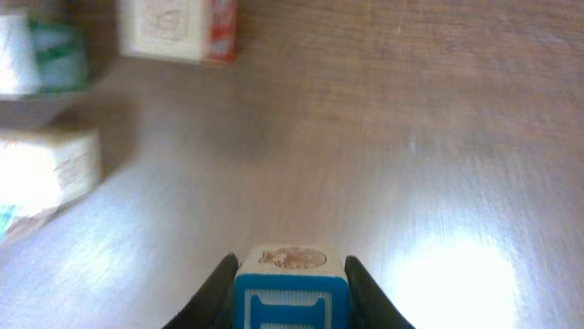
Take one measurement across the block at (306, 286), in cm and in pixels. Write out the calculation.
Real span ≈ 2.7 cm
Endpoints: (234, 286), (348, 286)
Span in the image = 348 − 234 = 114 px
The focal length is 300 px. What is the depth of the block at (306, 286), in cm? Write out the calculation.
Distance from the camera = focal length × real span ÷ span in the image = 300 × 2.7 ÷ 114 = 7.1 cm
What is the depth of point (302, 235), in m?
0.16
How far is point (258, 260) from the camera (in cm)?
8.0
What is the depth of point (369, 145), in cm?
14.3
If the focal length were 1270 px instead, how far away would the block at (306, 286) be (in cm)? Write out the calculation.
Distance from the camera = focal length × real span ÷ span in the image = 1270 × 2.7 ÷ 114 = 30.1 cm
